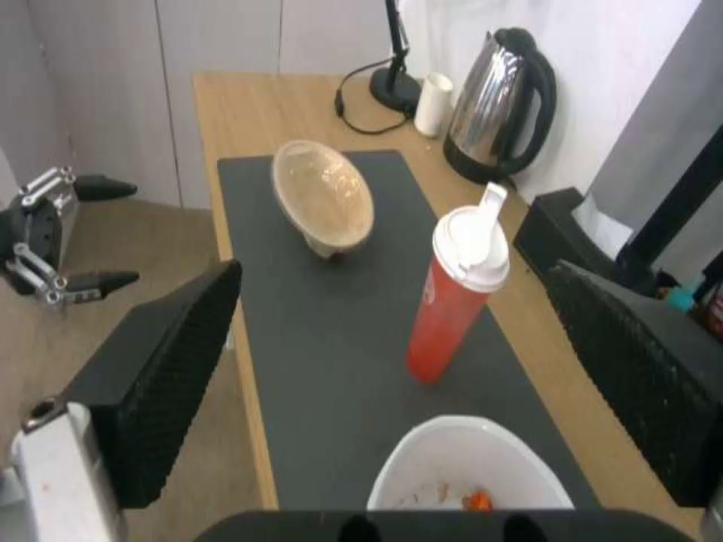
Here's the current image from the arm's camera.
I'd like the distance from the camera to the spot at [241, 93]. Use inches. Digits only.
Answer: 32.4
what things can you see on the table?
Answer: two bowls, a red cup, a kettle, a small white cup, a black stand with a cord, a black box and a dark mat
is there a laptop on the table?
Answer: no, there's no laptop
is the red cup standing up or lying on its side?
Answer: the red cup is standing upright.
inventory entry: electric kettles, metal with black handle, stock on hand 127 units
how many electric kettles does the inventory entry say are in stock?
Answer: the entry lists 127 units in stock.
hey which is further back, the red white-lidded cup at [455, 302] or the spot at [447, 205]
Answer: spot at [447, 205]
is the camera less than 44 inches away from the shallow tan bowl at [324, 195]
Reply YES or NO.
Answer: YES.
